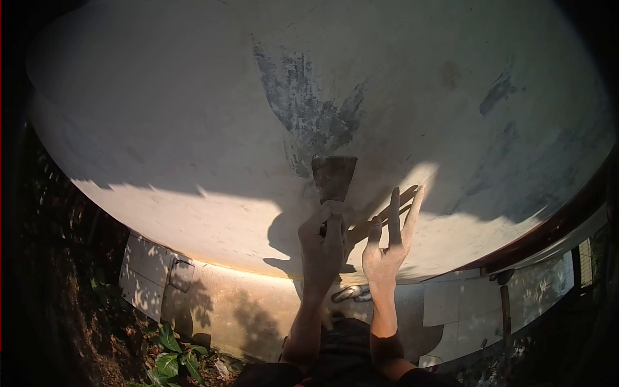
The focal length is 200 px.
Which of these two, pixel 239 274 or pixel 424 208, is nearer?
pixel 424 208

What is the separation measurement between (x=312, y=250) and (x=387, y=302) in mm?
181

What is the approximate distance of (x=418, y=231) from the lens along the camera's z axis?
1.391 ft

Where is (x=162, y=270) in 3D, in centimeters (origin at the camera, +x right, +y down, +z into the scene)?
(-161.1, 74.1, 144.9)

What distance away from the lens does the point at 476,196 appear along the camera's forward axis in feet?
0.908

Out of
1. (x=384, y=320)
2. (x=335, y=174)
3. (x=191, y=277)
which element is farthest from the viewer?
(x=191, y=277)

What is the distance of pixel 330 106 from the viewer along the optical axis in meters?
0.180

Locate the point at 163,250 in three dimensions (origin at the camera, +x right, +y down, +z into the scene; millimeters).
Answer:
(-1644, 547, 1542)

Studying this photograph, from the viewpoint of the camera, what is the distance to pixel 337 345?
0.419 m

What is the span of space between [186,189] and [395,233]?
1.289ft

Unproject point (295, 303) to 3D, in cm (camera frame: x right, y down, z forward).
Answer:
(-19.9, 84.9, 143.4)

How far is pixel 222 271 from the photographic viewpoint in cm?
150.1

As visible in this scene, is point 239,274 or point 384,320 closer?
point 384,320

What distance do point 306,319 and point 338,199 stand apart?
0.192 m

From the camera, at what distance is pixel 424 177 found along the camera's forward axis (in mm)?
255

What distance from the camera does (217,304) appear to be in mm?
1354

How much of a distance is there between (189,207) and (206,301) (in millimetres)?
1441

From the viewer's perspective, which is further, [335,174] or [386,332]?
[386,332]

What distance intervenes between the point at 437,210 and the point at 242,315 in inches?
63.72

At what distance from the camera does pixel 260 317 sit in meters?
1.333

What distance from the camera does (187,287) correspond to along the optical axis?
1.403 meters

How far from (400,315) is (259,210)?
1.528m

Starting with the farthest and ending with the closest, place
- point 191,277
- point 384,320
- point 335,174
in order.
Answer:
point 191,277 > point 384,320 > point 335,174
